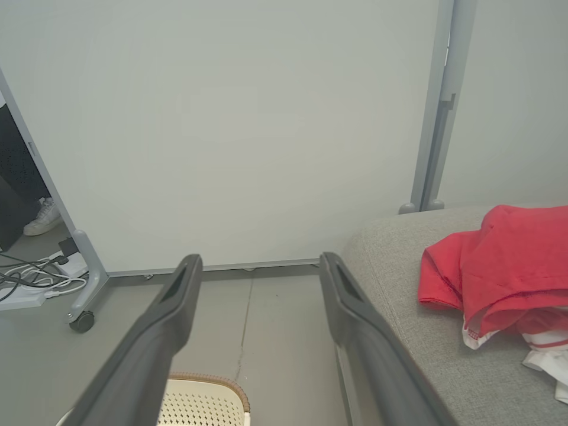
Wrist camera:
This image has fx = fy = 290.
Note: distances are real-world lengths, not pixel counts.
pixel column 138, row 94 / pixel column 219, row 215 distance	35.8 cm
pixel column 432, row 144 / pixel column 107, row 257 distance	98.8 cm
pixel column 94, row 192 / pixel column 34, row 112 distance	23.3 cm
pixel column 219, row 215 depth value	82.0 cm
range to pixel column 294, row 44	64.5 cm
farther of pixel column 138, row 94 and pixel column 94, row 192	Pixel column 94, row 192
